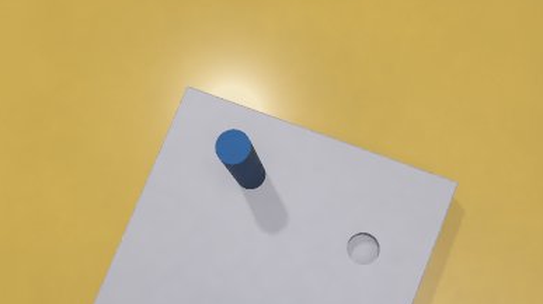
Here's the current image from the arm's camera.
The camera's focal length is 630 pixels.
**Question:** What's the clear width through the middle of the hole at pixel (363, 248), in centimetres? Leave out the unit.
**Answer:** 1

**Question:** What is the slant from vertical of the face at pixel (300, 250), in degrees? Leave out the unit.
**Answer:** 90

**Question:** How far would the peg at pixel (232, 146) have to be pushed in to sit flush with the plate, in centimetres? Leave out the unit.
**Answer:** 3

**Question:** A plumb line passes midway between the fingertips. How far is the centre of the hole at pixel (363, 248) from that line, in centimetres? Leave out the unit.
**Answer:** 6

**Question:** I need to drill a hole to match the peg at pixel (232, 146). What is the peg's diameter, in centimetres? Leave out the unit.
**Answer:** 1

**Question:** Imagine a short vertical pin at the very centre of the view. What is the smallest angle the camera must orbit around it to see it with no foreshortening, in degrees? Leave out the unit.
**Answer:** 74

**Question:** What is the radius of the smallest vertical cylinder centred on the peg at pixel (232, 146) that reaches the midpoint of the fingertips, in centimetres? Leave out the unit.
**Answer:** 8

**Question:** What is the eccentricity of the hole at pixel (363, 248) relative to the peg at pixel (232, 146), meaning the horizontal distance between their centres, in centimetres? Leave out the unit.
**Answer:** 4

